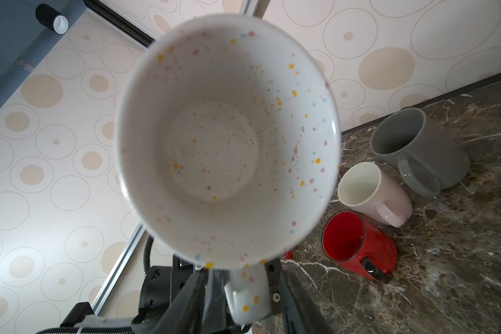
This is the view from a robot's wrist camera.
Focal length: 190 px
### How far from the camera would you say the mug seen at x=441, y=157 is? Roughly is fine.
about 28cm

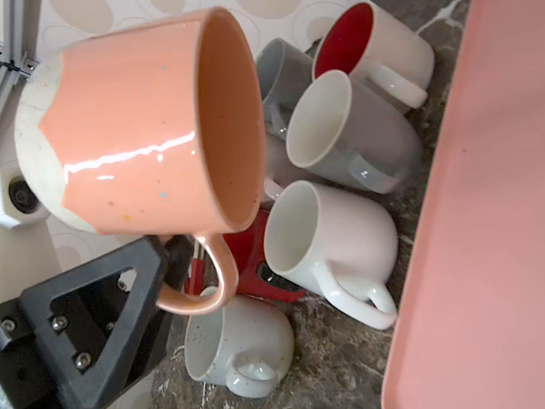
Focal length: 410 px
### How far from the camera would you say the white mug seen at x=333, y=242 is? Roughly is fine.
about 32cm

